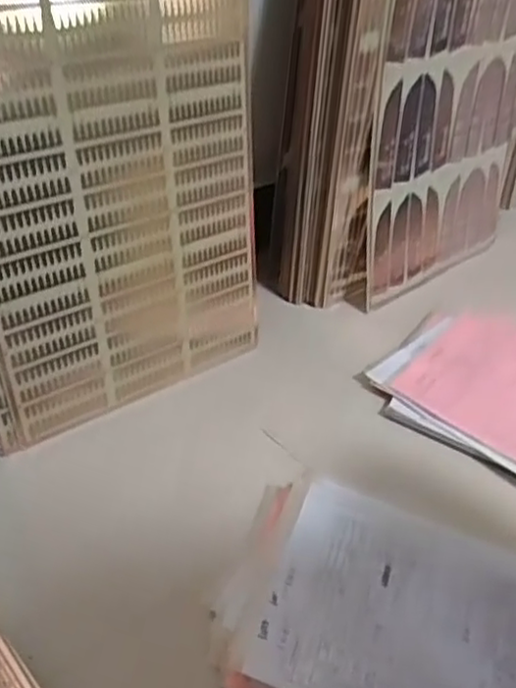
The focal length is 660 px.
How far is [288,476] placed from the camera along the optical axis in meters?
0.707

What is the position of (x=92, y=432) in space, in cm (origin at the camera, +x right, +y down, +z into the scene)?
(-17.4, 9.4, 68.0)

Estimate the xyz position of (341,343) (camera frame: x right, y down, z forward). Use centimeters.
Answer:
(10.9, 0.8, 93.3)

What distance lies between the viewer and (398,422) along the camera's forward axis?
80.4 centimetres

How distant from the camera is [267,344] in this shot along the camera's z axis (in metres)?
0.864

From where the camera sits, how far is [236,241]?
80.3 centimetres

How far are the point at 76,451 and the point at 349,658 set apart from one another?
339mm

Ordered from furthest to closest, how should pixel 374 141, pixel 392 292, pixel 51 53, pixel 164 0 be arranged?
1. pixel 392 292
2. pixel 374 141
3. pixel 164 0
4. pixel 51 53

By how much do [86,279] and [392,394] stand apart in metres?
0.393

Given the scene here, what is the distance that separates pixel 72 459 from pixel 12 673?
248 millimetres

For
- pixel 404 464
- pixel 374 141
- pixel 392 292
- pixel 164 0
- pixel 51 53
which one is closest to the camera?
pixel 51 53

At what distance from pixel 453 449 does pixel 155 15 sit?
52.8 centimetres

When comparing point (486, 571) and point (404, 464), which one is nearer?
point (486, 571)

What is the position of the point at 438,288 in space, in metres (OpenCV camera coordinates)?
(0.275, -0.072, 1.125)

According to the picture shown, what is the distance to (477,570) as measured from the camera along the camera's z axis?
2.022 feet

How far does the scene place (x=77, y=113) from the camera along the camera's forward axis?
61.2 cm

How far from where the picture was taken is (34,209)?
59.7 centimetres

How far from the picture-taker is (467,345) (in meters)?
0.955

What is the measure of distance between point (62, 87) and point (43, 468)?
0.338 metres

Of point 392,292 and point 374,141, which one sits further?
point 392,292

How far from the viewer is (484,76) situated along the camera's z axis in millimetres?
1066

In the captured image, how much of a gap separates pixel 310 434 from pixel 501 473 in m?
0.216

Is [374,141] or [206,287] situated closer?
[206,287]
